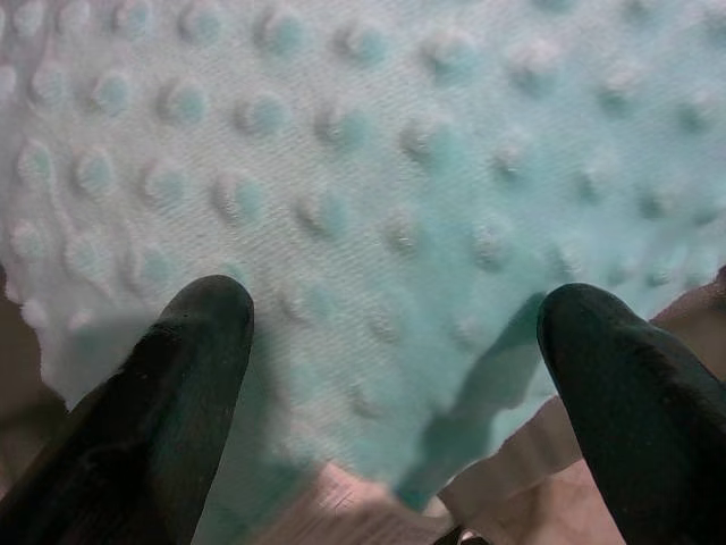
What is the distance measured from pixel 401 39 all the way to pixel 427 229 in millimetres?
41

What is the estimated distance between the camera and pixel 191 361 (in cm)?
7.2

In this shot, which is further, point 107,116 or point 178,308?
point 107,116

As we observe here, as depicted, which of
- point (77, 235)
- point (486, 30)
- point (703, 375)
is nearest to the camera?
point (703, 375)

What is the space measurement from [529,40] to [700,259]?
7.2cm

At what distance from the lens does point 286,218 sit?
0.106 metres

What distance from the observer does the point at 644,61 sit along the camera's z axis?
98mm

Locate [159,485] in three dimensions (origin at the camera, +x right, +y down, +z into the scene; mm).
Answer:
(-29, 29, 62)

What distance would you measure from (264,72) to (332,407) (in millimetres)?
81

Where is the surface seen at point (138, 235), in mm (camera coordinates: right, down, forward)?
(-56, -9, 112)

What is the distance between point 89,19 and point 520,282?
0.408ft

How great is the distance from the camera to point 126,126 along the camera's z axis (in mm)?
112

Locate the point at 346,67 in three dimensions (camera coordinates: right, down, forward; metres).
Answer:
(-0.005, -0.044, 0.100)

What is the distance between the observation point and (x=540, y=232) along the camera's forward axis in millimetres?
105

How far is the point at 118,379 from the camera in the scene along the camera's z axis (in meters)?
0.065

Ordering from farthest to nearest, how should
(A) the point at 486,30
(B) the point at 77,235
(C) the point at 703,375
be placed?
(B) the point at 77,235, (A) the point at 486,30, (C) the point at 703,375

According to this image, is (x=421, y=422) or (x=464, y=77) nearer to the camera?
(x=464, y=77)

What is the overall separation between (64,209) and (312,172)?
0.069 m

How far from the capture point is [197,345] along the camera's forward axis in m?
0.075

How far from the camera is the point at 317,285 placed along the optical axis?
0.107 metres

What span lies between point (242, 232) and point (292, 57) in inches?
1.61

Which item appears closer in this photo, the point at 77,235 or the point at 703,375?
the point at 703,375

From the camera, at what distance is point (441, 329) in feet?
0.361
